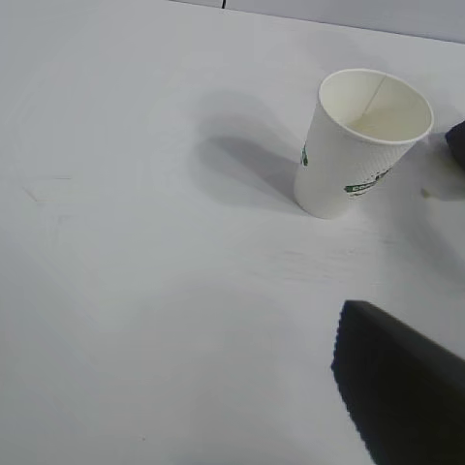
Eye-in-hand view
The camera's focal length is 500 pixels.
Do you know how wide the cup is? 86 millimetres.
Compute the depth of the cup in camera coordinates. 382 millimetres.
